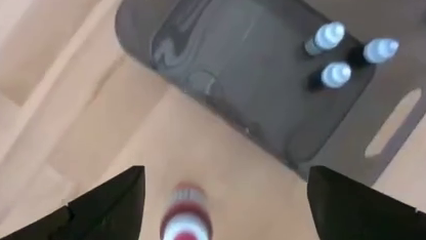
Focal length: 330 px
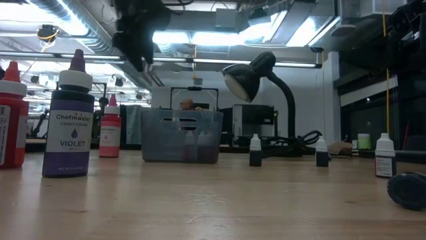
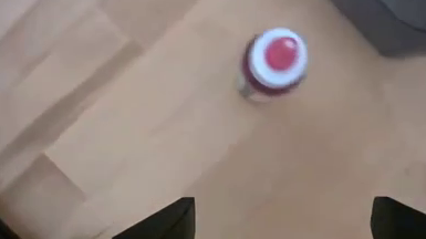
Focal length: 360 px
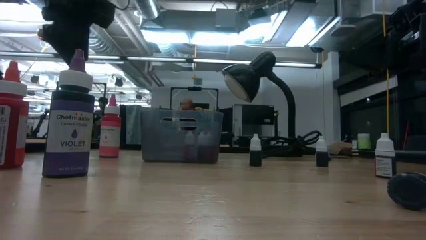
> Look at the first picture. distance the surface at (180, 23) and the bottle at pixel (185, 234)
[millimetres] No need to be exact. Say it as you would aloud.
One hundred seventy-nine millimetres.
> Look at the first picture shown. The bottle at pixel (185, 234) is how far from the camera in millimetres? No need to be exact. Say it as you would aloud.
One hundred ninety-three millimetres.
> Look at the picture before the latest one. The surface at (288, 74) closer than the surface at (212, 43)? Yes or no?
Yes.
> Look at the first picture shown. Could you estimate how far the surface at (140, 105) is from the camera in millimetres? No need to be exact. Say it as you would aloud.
Two hundred eighty-six millimetres.
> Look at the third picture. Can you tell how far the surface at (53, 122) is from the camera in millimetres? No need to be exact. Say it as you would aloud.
Two hundred seventy-five millimetres.
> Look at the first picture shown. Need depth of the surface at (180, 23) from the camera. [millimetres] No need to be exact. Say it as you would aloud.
Two hundred eighty-eight millimetres.
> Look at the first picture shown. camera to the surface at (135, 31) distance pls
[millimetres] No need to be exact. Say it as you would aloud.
Two hundred eighty-five millimetres.
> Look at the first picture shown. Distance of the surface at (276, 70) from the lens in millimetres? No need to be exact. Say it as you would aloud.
Two hundred ninety-five millimetres.
